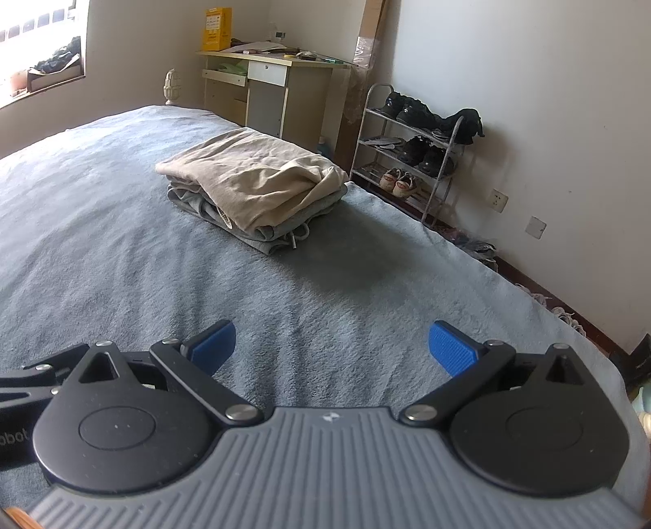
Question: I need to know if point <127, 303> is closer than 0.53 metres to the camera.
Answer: yes

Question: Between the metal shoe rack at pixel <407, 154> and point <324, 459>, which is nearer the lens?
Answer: point <324, 459>

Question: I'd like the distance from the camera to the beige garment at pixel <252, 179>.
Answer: approximately 0.383 metres

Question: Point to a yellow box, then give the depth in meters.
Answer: <217, 29>, 1.303 metres

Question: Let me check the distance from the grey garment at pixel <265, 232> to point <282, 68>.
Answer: approximately 1.181 metres

